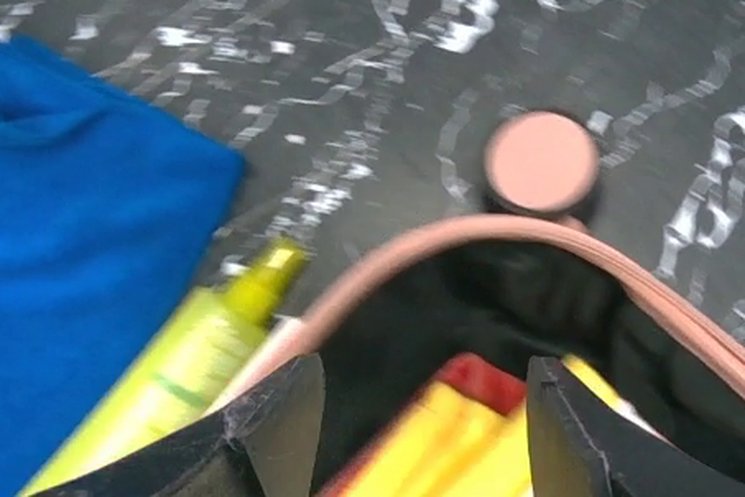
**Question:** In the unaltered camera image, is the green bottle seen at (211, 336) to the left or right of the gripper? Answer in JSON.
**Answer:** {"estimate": "left"}

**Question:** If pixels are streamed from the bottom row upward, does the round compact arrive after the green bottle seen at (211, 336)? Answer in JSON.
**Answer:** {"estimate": "yes"}

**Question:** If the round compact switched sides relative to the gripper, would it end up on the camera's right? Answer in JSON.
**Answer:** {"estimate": "no"}

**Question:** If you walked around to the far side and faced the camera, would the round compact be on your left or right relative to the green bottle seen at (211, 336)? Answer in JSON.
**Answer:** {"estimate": "left"}

